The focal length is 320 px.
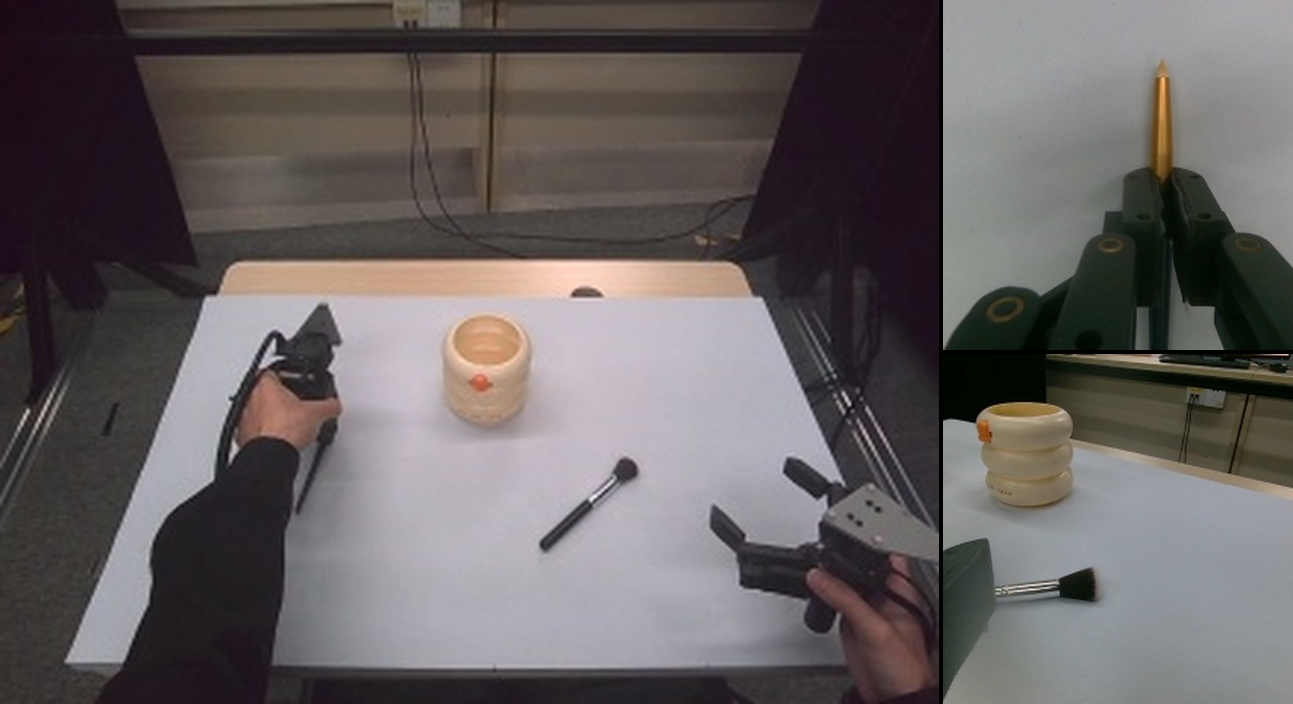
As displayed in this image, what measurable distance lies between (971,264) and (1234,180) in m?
0.092

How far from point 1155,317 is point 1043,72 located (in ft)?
0.277

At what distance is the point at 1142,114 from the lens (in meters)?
0.100

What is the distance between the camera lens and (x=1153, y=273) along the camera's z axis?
6.9 centimetres

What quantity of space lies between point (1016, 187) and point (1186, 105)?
6.0 cm

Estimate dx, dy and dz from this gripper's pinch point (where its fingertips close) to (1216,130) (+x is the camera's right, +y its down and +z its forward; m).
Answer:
(0.018, -0.022, -0.011)

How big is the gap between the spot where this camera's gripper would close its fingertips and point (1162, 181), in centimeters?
1.9

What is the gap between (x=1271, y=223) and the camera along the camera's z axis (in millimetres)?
109

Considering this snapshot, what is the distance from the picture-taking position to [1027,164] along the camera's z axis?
0.333 ft

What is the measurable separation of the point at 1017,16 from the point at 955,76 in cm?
2.6

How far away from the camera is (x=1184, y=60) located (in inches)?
3.85

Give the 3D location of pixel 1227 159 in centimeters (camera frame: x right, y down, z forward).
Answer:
(3.7, -0.5, 10.4)

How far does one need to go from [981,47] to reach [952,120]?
24 millimetres

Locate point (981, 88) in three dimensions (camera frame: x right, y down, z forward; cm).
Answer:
(-4.1, -2.6, 9.7)

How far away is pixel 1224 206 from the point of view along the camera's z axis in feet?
0.351

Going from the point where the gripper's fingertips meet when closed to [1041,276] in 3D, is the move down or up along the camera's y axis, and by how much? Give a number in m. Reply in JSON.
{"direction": "down", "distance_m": 0.027}

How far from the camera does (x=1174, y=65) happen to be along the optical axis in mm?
98

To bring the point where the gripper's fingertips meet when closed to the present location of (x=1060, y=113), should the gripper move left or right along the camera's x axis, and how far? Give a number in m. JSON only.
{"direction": "left", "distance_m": 0.032}

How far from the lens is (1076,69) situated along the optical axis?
3.81 inches

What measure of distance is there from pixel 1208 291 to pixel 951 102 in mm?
89

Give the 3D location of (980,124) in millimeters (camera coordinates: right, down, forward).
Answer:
(-42, -15, 99)

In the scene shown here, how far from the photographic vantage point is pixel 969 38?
9.4cm
